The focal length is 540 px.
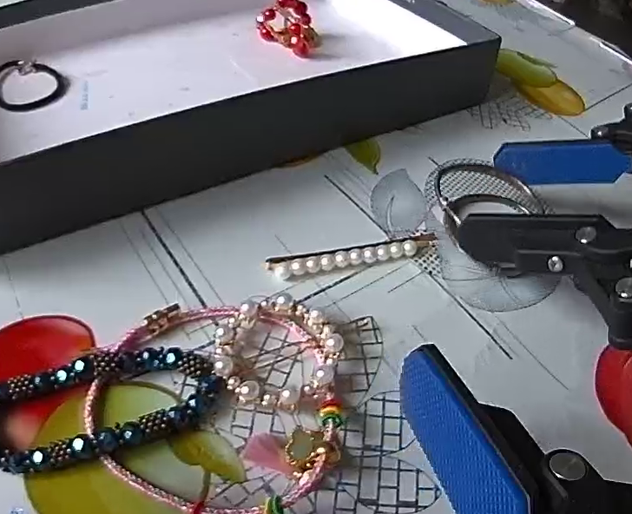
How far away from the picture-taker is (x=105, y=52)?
0.285 m

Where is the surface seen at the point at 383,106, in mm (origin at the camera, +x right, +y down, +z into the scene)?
(33, -69, 242)

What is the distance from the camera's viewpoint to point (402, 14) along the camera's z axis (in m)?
0.316

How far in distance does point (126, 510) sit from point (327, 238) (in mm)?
122

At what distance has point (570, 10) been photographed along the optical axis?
280.0 centimetres

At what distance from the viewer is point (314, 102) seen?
0.214 metres

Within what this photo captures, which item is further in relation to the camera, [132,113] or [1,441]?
[132,113]

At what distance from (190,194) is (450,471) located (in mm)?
156

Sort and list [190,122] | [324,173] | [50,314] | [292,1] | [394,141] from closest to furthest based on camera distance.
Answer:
[50,314] → [190,122] → [324,173] → [394,141] → [292,1]

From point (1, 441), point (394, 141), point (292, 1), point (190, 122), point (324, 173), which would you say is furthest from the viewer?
point (292, 1)

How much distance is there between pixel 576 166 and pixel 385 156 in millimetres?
90

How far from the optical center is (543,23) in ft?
1.353

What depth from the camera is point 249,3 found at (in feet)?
1.117

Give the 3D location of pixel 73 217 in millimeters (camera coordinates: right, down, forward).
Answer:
(-90, -14, 184)

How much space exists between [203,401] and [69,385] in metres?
0.042

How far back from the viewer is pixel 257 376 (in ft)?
0.524

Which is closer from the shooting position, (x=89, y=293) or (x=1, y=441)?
(x=1, y=441)

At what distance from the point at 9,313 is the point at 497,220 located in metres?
0.168

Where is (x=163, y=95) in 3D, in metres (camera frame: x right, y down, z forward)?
(-0.076, -0.082, 0.255)

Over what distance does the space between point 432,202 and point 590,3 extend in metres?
3.730

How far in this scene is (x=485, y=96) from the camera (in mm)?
289

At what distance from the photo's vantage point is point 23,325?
0.158 metres

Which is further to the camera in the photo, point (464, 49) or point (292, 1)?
point (292, 1)
